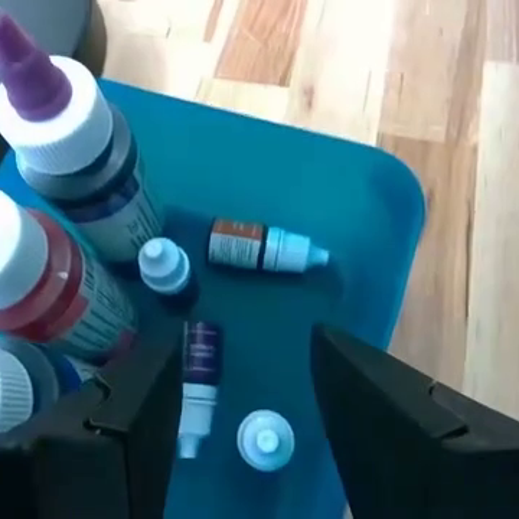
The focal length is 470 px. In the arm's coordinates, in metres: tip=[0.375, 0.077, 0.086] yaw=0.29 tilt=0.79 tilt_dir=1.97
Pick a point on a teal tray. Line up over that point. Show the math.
Teal tray: at (241, 167)
Going straight down, the gripper lands at: (262, 396)
Offset right in the image ~ -0.004 m
Offset up in the image ~ 0.073 m
Image right, in the arm's axes = (cos(yaw), sin(yaw)) = (cos(0.29), sin(0.29)) = (0.958, 0.286)
Image up, in the arm's axes = (-sin(yaw), cos(yaw)) = (-0.286, 0.958)
Move = offset right * image right + offset up * image up = -0.004 * (0.958, 0.286) + 0.073 * (-0.286, 0.958) = (-0.025, 0.069) m
New position = tip + move = (0.375, 0.077) + (-0.025, 0.069) = (0.350, 0.146) m
Distance to move = sqrt((-0.025)**2 + 0.069**2) = 0.073 m
Lined up before moving (within 0.02 m)? 0.073 >= 0.02, so no
